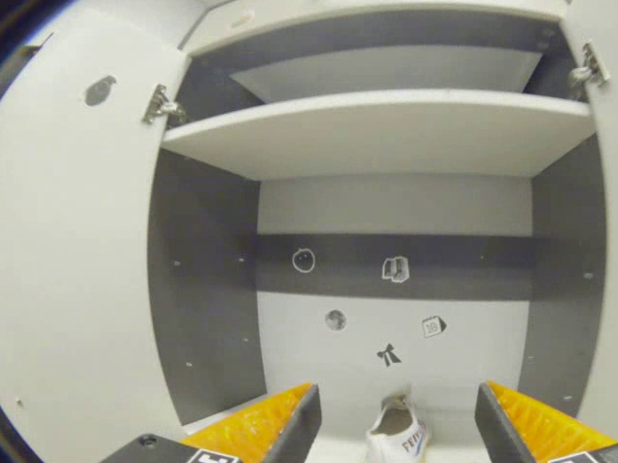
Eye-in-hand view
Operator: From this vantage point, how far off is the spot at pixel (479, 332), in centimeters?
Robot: 43.0 cm
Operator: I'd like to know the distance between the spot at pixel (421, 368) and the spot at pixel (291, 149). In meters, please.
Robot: 0.452 m
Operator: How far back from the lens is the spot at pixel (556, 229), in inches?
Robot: 12.2 in
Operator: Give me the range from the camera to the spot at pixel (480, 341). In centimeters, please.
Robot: 42.7 cm
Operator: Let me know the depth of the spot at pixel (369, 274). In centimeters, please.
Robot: 51.7 cm
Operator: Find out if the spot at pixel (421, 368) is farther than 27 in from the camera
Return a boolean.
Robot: False
